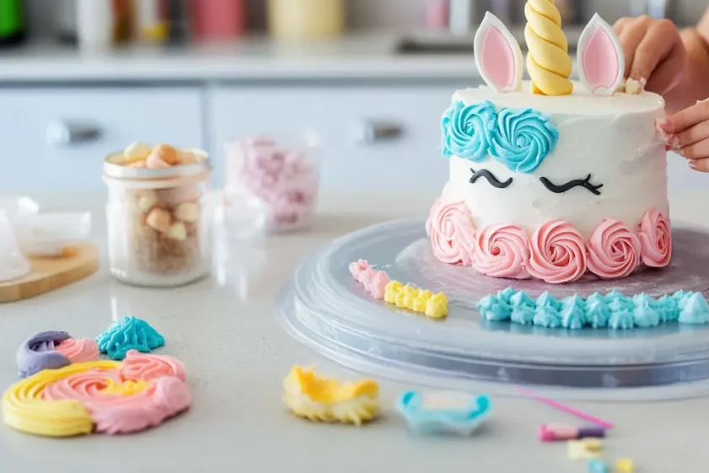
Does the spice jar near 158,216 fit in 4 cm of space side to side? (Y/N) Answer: N
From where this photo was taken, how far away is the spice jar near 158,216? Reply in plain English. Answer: About 144 cm from the camera.
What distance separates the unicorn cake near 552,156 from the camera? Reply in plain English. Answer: Looks like 137 cm.
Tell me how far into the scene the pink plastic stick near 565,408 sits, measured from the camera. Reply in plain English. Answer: Estimated at 120 cm.
